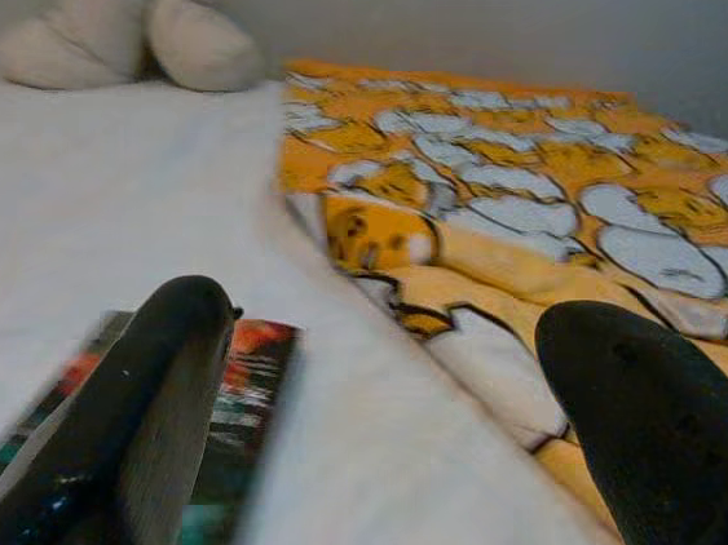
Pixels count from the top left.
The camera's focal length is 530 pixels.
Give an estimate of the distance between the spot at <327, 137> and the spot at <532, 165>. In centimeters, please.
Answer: 28.6 cm.
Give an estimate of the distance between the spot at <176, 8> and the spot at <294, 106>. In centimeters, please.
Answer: 29.8 cm.
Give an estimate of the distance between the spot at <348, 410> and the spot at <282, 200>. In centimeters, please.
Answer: 30.9 cm.
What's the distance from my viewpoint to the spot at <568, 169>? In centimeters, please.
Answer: 71.9 cm.
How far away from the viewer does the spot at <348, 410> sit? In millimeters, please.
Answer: 318 mm.
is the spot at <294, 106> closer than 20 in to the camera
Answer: No.
